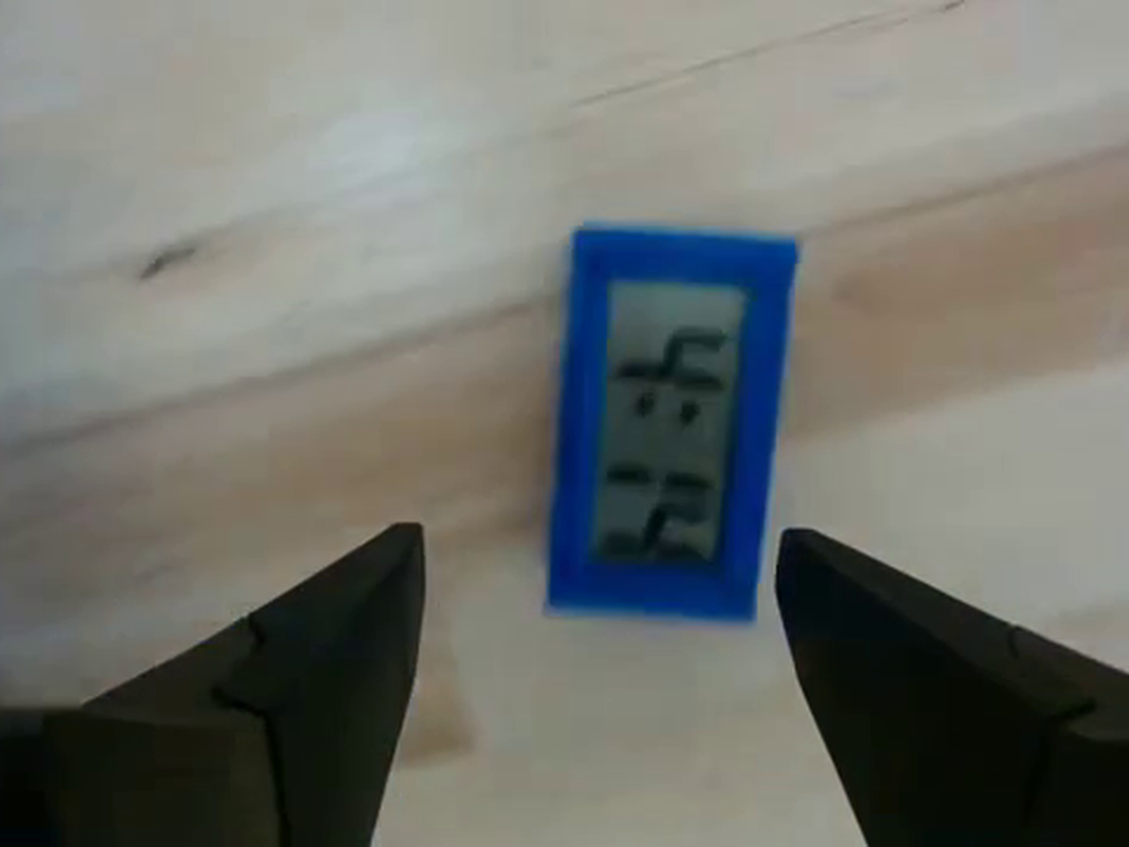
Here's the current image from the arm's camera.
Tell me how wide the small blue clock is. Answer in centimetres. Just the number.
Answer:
3.5
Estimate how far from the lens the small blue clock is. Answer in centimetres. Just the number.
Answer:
12.0
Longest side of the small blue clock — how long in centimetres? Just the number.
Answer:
6.2
